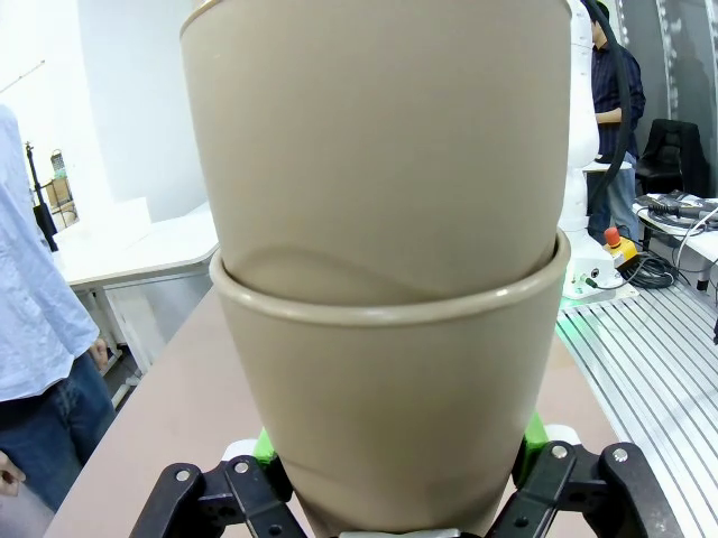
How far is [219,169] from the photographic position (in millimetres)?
68

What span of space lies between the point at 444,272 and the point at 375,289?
0.01 m

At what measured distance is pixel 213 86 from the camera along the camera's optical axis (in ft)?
0.20

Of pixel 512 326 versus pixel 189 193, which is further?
pixel 189 193

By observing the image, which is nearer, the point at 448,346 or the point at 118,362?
the point at 448,346

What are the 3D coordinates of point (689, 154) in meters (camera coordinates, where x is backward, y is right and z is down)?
(-1.811, 1.999, -0.743)

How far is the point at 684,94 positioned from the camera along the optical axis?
86.92 inches

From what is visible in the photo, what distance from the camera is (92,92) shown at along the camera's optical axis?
4.996ft

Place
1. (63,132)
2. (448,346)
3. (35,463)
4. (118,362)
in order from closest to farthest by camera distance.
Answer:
(448,346) → (35,463) → (63,132) → (118,362)

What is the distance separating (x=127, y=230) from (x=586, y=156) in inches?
57.37

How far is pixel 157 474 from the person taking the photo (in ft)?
1.24

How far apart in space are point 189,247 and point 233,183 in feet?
4.06

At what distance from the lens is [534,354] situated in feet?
0.26

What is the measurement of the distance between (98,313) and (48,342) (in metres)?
2.06

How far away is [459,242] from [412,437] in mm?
40

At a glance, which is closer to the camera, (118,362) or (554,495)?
(554,495)

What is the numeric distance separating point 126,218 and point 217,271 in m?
1.53

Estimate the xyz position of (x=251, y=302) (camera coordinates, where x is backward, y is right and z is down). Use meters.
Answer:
(-0.071, -0.019, 0.005)

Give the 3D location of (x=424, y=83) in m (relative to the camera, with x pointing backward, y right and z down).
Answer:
(-0.052, 0.009, -0.027)

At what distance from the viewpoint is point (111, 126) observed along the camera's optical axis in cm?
169.3

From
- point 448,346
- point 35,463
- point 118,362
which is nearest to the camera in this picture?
point 448,346

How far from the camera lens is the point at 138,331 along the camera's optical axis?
1966mm

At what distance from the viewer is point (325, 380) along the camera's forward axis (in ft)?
0.24
